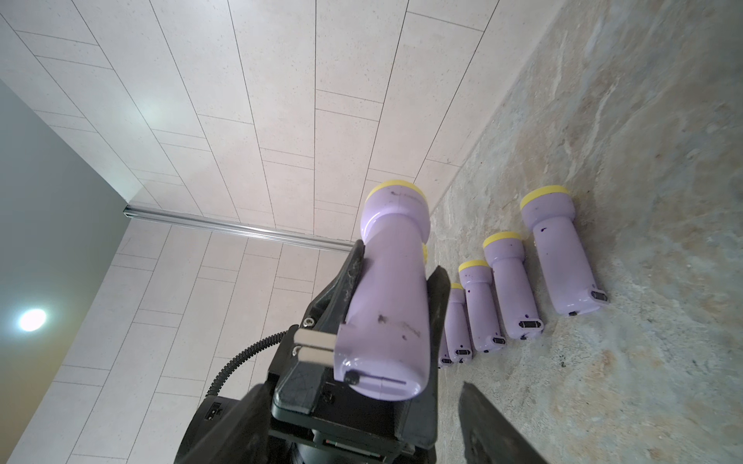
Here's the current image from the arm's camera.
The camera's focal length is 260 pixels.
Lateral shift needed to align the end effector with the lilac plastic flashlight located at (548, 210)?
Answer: right by 19.7 cm
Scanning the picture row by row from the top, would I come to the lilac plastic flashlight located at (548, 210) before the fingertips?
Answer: yes
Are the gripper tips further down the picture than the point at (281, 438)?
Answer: no
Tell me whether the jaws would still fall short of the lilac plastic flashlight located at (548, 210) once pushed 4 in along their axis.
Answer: yes
